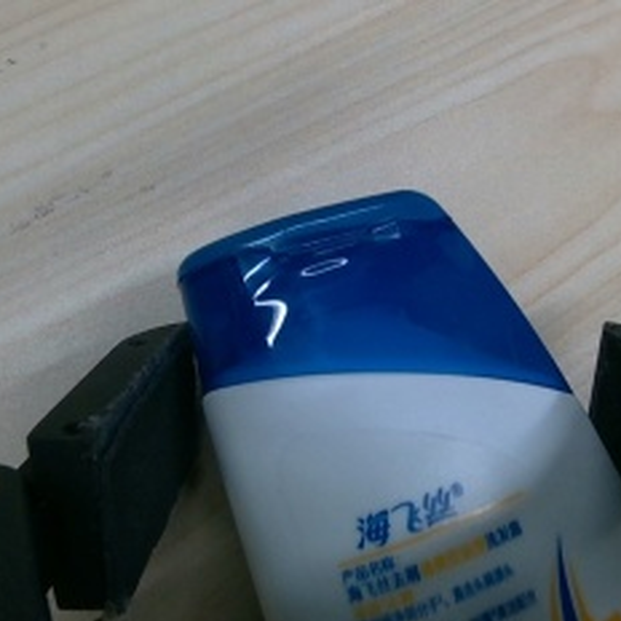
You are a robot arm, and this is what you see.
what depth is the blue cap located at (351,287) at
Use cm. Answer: 8.1 cm
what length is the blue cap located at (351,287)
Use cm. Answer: 4.7 cm
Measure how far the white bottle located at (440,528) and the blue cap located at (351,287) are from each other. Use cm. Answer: 3.3 cm
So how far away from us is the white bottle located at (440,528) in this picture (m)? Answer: 0.070 m
